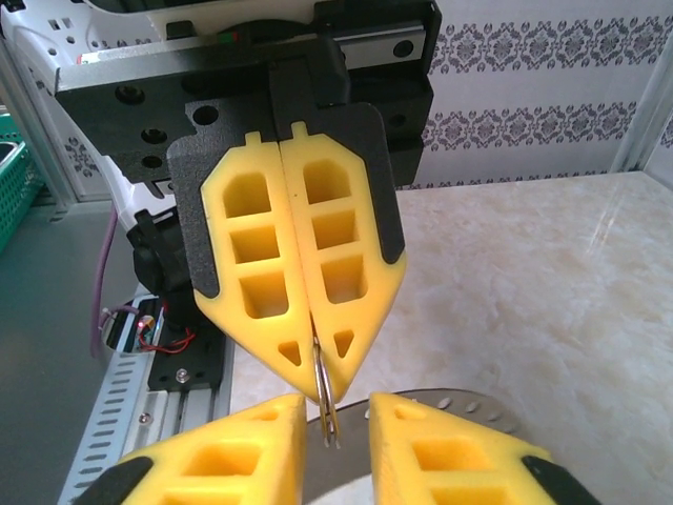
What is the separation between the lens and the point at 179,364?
420mm

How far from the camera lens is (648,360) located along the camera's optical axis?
419 mm

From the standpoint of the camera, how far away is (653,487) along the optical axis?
0.325 metres

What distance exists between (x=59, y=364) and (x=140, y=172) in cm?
40.0

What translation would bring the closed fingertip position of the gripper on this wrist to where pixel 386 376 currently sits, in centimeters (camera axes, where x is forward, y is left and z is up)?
(31.8, -4.9, -8.3)

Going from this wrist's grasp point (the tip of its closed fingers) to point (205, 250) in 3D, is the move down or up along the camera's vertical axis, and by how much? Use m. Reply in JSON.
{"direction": "up", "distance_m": 0.037}

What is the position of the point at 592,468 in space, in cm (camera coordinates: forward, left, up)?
(33.7, -21.1, -17.4)

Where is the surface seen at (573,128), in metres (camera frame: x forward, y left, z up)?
(0.744, -0.430, 0.233)

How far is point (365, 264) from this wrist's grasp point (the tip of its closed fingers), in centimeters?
3.4

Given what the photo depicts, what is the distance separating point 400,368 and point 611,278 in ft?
1.023

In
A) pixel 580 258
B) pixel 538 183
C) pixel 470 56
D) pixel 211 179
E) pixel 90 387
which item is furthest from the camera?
pixel 538 183

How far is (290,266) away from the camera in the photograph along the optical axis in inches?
3.78

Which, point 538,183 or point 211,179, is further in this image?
point 538,183

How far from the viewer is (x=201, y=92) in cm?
10.5

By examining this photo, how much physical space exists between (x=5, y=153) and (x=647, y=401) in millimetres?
890

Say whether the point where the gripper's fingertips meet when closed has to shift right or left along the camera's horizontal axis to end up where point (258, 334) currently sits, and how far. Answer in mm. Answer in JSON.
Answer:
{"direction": "left", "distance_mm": 19}

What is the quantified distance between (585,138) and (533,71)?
0.185 meters

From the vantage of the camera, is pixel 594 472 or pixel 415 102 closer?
pixel 415 102

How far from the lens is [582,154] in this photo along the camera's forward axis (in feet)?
2.557

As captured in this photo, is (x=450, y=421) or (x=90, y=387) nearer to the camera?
(x=450, y=421)

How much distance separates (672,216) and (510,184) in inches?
9.31

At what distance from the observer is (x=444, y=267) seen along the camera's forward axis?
0.540m

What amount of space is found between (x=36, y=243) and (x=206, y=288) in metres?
0.648

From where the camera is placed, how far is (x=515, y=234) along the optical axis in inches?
23.37

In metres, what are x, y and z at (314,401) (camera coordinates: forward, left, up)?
(0.096, 0.005, -0.034)

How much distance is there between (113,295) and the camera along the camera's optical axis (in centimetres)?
51.1

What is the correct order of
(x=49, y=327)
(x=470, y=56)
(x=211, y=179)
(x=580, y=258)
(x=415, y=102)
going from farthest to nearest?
(x=470, y=56) → (x=580, y=258) → (x=49, y=327) → (x=415, y=102) → (x=211, y=179)
